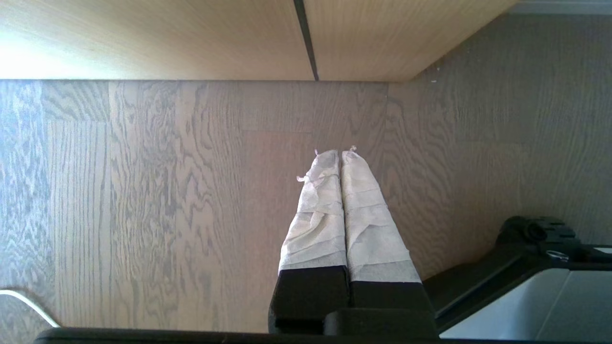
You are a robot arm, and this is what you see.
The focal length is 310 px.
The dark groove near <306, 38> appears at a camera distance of 0.303 m.
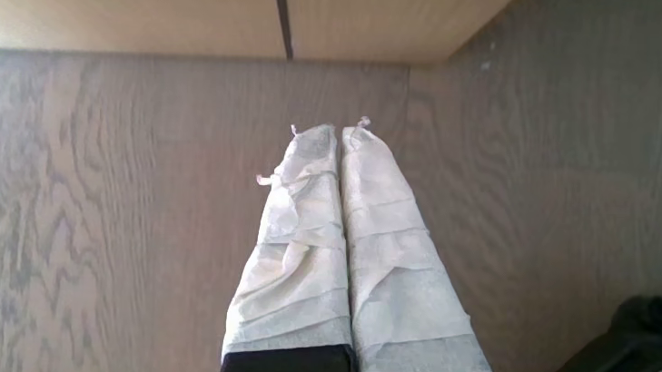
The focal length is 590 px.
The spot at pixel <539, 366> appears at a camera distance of 0.647 m.
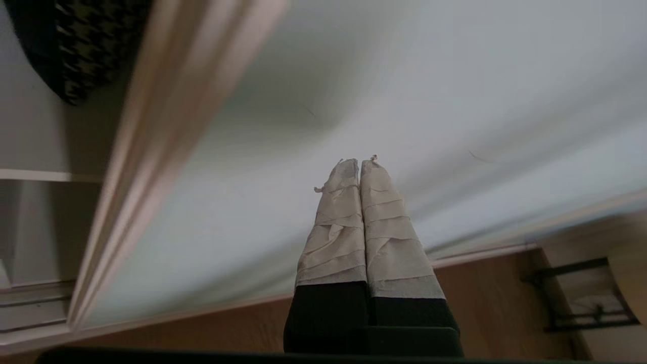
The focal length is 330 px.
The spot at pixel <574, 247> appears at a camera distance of 1.940 m.
